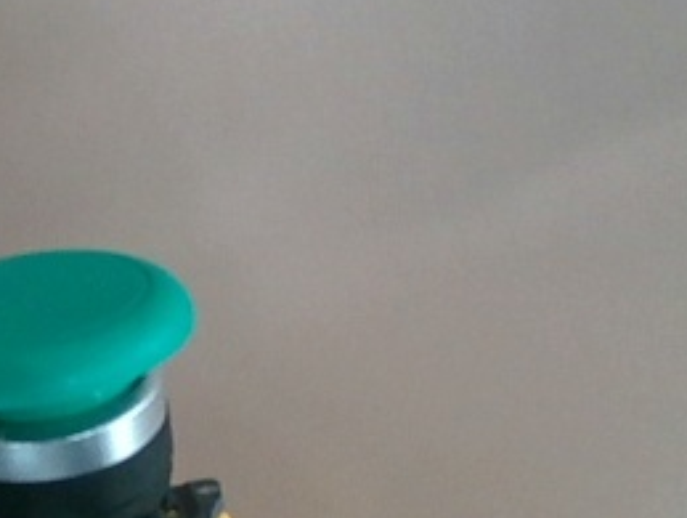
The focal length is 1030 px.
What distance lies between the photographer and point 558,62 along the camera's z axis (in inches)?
11.99

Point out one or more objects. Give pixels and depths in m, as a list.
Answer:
- green cap [43, 333]: 0.124 m

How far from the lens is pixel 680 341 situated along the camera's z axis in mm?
354

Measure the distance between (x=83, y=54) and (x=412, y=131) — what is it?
0.315ft

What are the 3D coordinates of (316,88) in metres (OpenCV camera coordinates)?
(-0.008, -0.047, 0.287)

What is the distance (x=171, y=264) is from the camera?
11.58 inches

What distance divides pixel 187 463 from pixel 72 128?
113 millimetres

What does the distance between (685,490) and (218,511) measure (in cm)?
26.9

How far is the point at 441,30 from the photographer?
291 millimetres

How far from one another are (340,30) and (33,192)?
9.5 centimetres

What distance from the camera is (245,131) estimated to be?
28.5 centimetres

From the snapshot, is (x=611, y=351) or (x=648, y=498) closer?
(x=611, y=351)

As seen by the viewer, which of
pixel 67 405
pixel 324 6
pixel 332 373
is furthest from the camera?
pixel 332 373

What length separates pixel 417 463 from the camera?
0.344 metres

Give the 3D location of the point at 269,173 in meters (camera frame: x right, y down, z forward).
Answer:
(-0.022, -0.024, 0.292)

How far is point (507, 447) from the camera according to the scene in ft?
1.152

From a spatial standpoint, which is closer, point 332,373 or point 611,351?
point 332,373

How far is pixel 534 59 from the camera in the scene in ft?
0.991
